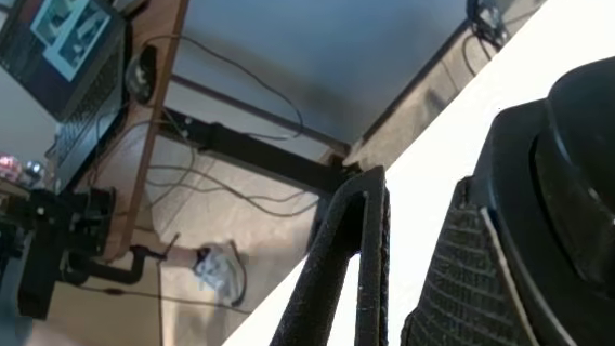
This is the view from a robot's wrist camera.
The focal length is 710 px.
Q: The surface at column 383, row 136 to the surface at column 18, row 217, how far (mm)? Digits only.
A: 1078
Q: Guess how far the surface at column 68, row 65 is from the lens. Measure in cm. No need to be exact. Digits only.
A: 144
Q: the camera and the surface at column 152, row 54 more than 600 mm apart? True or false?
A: True.
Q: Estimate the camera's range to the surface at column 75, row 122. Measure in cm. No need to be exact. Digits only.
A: 143
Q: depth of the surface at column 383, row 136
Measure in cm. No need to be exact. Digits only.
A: 197
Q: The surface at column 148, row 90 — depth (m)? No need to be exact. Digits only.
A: 1.18
